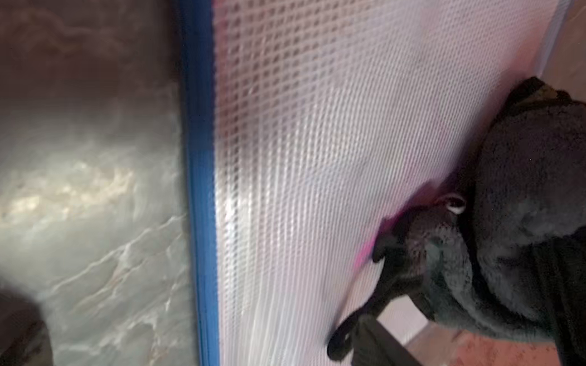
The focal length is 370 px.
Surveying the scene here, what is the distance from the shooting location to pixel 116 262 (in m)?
0.098

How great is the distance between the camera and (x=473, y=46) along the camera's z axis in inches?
7.33

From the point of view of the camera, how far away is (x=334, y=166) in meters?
0.148

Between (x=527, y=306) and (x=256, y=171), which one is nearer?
(x=256, y=171)

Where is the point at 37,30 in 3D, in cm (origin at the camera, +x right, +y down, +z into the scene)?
(-4.6, -2.5, 5.6)

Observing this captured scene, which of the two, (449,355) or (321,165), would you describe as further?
(449,355)

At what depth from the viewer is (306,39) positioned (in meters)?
0.105

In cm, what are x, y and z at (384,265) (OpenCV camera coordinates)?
(4.9, 4.2, 24.4)

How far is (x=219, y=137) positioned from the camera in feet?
0.334

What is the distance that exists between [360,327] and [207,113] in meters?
0.062

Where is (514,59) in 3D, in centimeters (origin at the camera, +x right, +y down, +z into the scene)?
(12.0, -6.8, 23.9)

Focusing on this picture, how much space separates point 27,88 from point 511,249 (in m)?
0.241

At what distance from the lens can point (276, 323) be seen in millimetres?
181

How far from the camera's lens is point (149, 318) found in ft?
0.395

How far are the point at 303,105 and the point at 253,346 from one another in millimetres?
110

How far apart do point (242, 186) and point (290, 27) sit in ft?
0.154

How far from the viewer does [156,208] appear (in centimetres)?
9.9

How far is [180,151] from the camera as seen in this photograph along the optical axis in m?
0.095

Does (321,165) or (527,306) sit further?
(527,306)

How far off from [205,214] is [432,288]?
0.187 metres

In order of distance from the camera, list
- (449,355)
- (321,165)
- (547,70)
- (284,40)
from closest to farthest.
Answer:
(284,40)
(321,165)
(547,70)
(449,355)

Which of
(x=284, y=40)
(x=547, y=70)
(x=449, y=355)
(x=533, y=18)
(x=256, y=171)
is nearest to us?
(x=284, y=40)

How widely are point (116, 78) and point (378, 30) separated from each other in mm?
87
